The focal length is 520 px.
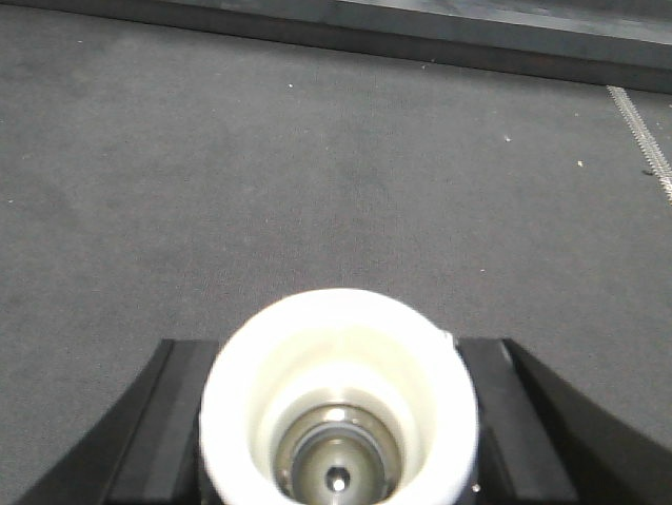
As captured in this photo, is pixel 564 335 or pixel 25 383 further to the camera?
pixel 564 335

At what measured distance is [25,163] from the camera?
1.966ft

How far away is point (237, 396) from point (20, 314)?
1.525ft

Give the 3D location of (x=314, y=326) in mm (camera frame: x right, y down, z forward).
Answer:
(-4, 15, 107)

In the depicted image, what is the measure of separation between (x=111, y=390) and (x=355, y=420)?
389 millimetres

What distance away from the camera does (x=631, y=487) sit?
0.066 meters

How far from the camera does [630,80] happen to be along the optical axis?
843mm

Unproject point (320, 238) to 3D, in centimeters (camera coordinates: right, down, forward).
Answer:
(-1.7, -1.5, 57.4)

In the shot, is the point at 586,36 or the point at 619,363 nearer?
the point at 619,363

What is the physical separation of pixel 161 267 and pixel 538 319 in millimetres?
382

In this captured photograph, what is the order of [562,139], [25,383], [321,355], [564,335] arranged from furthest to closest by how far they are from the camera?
[562,139] → [564,335] → [25,383] → [321,355]

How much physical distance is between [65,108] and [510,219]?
0.581 meters

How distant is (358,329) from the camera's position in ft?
0.354

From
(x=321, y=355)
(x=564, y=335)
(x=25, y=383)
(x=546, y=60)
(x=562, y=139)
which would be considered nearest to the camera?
(x=321, y=355)

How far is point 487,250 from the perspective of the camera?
0.587 m

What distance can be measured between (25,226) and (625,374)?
60.8 centimetres

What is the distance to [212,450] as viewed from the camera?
81 millimetres

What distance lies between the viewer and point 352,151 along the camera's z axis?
683 mm

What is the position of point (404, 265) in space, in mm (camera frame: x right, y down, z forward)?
(74, 14, 561)

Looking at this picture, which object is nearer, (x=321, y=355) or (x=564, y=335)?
(x=321, y=355)

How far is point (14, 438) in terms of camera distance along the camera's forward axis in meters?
0.403

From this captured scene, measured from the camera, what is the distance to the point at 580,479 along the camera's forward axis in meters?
0.074

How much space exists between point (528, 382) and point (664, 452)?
0.078ft
